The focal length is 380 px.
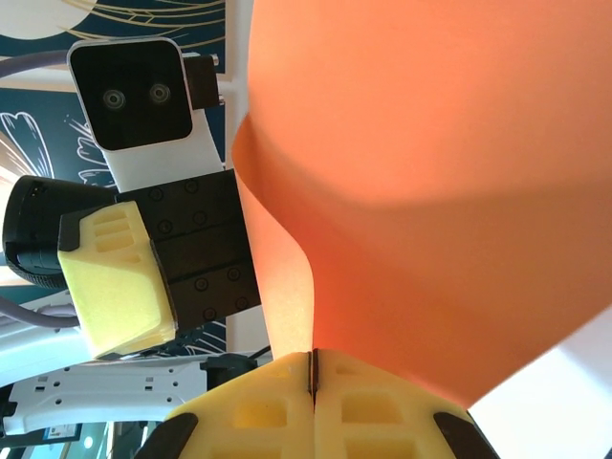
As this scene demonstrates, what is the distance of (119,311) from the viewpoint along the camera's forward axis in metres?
0.109

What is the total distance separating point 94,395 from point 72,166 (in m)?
0.381

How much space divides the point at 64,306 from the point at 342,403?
31.3cm

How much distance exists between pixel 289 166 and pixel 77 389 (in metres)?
0.398

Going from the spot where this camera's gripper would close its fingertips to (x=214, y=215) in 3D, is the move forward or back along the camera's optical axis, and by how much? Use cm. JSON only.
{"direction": "forward", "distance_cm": 8.5}

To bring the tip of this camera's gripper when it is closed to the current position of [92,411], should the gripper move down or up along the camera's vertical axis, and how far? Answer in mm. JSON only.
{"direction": "down", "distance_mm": 159}

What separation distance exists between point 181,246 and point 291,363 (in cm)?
10.9

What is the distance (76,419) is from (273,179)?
0.409 m

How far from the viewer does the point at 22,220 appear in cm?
20.8

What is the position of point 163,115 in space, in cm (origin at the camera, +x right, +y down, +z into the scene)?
(-6.3, -5.3, 16.8)

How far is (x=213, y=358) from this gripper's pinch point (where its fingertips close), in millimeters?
433

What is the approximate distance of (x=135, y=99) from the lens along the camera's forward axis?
160mm

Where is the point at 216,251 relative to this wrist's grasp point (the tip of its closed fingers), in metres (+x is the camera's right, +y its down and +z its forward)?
(-0.044, -0.026, 0.087)

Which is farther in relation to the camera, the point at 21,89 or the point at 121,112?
the point at 21,89

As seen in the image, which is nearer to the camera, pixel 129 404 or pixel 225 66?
pixel 129 404

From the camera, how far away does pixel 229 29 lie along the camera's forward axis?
570 mm

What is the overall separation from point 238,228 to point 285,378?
11.5cm

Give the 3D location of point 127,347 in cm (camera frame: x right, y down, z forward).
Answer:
(-5.7, 3.6, 12.0)

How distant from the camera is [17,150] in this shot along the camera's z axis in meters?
0.585

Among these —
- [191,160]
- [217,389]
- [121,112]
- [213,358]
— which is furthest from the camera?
[213,358]

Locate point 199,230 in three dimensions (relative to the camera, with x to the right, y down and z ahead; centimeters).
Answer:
(-5.0, -0.1, 17.6)

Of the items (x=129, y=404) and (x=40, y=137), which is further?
(x=40, y=137)

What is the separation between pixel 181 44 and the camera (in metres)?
0.570

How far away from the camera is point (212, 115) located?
626mm

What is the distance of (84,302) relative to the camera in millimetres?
111

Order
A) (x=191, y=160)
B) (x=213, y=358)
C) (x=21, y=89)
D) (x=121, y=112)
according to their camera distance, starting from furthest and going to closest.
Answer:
(x=21, y=89), (x=213, y=358), (x=191, y=160), (x=121, y=112)

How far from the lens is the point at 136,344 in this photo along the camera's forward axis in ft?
0.402
